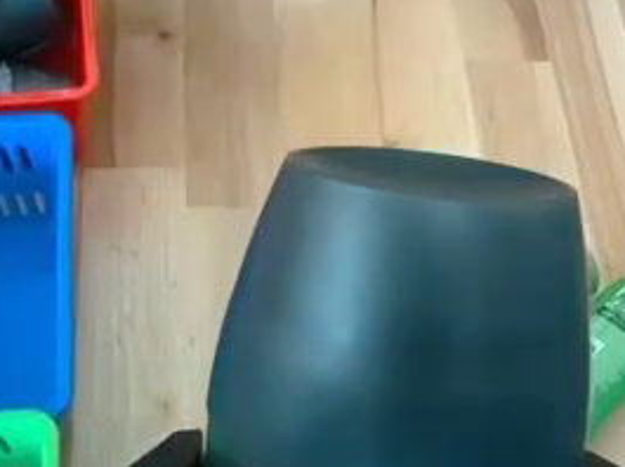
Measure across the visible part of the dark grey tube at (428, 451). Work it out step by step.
Actual size ≈ 4.2 cm
Endpoints: (206, 447), (581, 454)
Size in the image = √((581 − 206)² + (454 − 447)²) = 375 px
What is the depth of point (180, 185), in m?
0.33
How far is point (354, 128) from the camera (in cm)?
34.9
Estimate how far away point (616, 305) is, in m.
0.30
